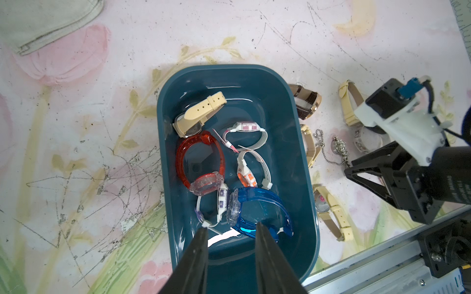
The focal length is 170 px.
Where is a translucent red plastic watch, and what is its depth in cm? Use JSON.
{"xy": [208, 183], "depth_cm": 18.9}
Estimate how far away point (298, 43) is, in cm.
30.4
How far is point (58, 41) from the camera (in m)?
0.22
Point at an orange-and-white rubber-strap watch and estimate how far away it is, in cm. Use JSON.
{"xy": [244, 173], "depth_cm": 21.7}
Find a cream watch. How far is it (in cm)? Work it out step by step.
Position in the image: (189, 123)
Edge pixels: (176, 132), (225, 98)
Span in the image = √((225 - 176)² + (132 - 98)²) = 60 px
True span ≈ 7.4 cm
Distance from the camera = focal length · true span / span in the image = 170 · 7.4 / 60 = 21.0 cm
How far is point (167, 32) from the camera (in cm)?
25.2
